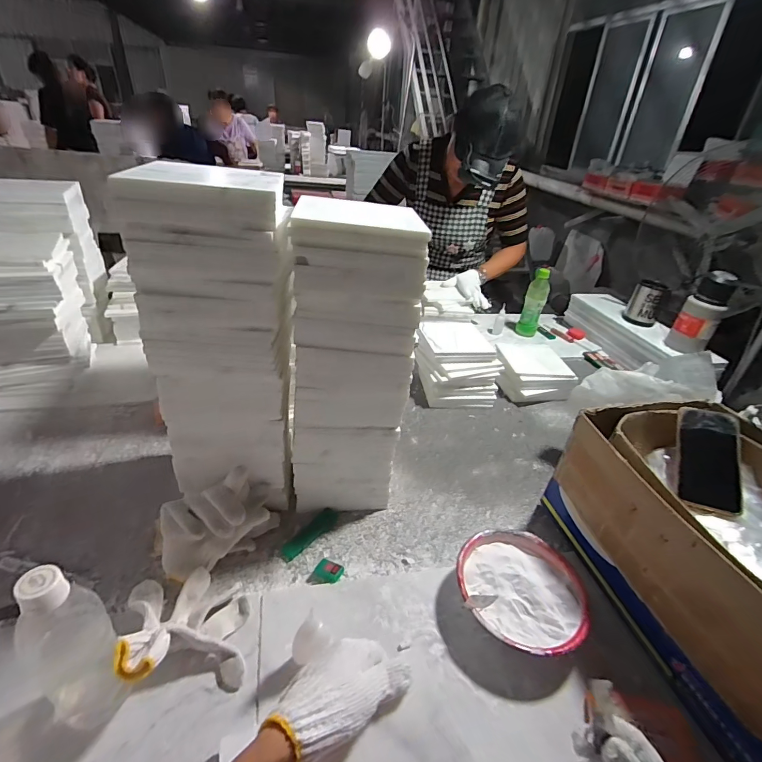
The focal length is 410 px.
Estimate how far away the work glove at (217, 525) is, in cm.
58.0
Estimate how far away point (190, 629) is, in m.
0.423
